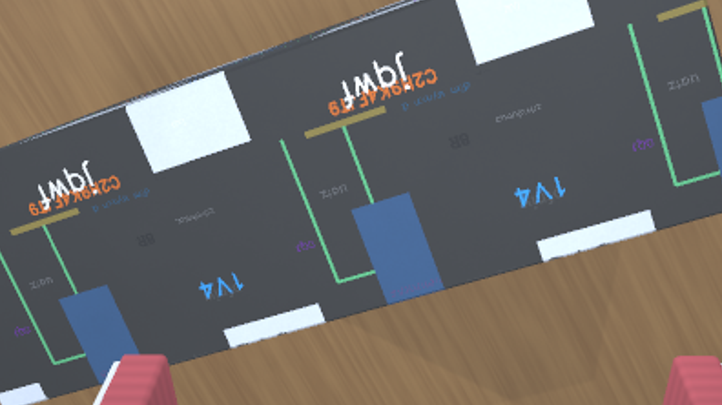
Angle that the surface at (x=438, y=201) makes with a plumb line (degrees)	90°
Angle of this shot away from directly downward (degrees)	22°
